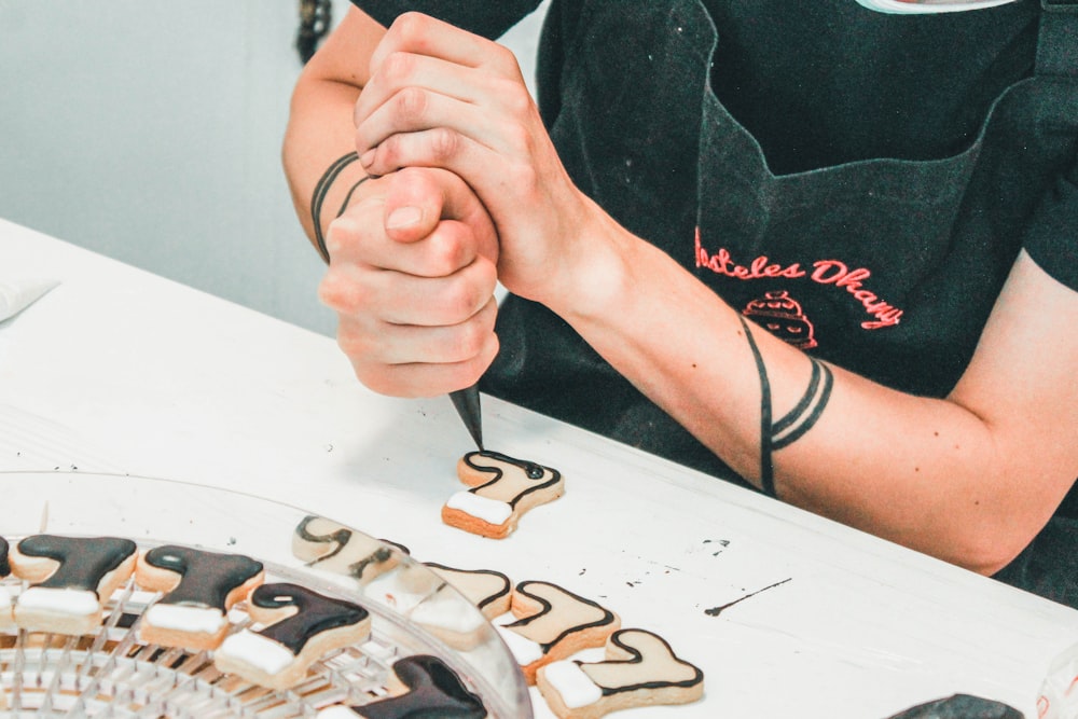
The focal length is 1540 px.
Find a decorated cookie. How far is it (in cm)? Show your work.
Position in the image: (289, 634)
Endpoints: (213, 663), (361, 607)
Apparent size = sqrt((361 - 213)^2 + (663 - 607)^2) = 158 px
Actual size: about 6.0 cm
Distance from the camera = focal length * actual size / apparent size = 1540 * 6.0 / 158 = 58.5 cm
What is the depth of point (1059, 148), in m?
0.837
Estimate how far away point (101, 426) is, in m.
0.760
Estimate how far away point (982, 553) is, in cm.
85.6
